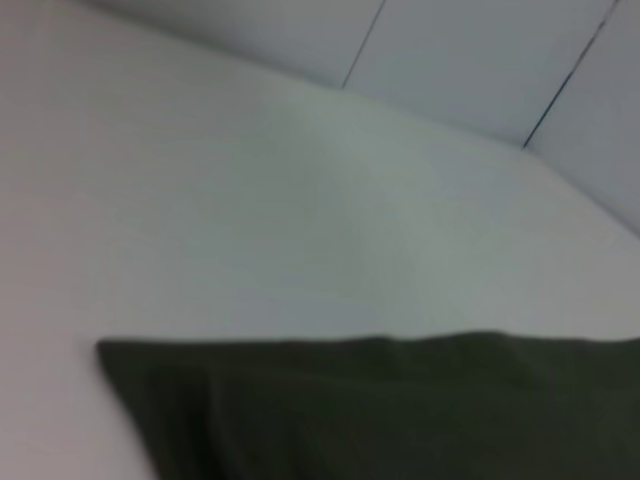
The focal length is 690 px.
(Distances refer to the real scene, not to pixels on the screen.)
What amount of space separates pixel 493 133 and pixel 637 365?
58.2 cm

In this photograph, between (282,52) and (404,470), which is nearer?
(404,470)

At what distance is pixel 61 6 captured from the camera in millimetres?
714

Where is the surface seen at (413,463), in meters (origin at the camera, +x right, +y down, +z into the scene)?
(0.046, 0.110, 0.341)

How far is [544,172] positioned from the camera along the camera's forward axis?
104.2cm

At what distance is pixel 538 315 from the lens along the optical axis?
56.7 cm

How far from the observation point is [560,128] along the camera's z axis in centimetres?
107.7

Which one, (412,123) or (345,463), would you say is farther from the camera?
(412,123)

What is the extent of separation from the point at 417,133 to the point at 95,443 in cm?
71.4

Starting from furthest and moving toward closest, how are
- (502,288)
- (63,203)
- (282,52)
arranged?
1. (282,52)
2. (502,288)
3. (63,203)

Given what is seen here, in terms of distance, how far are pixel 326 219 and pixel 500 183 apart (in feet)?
1.309

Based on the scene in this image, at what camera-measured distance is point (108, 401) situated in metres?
0.288

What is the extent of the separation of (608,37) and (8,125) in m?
0.880

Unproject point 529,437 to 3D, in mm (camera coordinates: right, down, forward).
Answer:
(121, 115, 406)

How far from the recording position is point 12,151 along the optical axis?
0.422 metres

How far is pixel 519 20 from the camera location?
976 millimetres

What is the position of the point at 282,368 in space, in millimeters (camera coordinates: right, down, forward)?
(-19, 67, 357)

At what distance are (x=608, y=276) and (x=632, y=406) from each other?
0.270 metres

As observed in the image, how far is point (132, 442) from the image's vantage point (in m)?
0.275

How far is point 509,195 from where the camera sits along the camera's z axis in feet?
2.772

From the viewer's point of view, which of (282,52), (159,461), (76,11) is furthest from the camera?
(282,52)

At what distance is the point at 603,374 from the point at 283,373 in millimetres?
285

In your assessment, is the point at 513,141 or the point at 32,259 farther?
the point at 513,141
